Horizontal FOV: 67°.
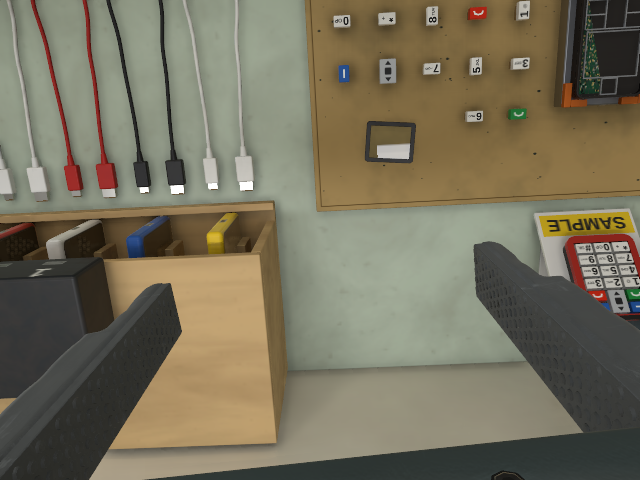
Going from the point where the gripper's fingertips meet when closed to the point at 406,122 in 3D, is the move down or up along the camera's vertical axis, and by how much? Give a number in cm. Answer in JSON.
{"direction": "up", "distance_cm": 12.8}

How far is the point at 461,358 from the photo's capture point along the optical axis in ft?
1.667

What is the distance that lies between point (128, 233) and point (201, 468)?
226mm

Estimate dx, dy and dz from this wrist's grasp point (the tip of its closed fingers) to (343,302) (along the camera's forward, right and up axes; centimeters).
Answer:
(28.6, 2.3, -4.3)

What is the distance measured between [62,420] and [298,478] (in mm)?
78

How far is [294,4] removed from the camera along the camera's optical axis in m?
0.419

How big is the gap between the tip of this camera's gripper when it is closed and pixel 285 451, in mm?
246

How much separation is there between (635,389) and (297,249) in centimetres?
39.1

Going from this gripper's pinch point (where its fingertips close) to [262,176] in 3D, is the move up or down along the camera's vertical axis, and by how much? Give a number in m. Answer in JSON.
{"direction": "up", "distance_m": 0.082}

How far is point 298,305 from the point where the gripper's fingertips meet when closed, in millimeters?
292

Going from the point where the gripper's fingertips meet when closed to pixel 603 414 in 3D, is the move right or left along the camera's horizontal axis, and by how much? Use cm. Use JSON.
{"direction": "right", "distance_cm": 6.3}

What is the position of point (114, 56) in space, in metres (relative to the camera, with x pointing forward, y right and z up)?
(0.432, -0.185, 0.165)

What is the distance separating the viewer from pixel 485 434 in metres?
0.404

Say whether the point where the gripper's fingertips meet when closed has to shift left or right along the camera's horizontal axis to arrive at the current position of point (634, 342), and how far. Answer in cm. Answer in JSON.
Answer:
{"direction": "right", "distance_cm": 7.2}

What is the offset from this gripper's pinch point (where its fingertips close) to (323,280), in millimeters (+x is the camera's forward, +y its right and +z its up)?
(279, 2, -20)

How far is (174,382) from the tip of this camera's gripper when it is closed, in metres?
0.232

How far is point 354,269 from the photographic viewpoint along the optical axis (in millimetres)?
483

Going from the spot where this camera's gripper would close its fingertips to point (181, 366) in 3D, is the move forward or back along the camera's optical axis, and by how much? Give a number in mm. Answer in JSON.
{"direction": "forward", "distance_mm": 173}

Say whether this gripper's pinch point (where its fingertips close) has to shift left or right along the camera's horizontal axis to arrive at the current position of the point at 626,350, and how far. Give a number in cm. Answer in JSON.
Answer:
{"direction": "right", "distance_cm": 6.9}

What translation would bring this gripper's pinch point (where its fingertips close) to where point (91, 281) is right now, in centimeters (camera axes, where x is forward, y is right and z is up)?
(12.8, -16.1, -0.8)
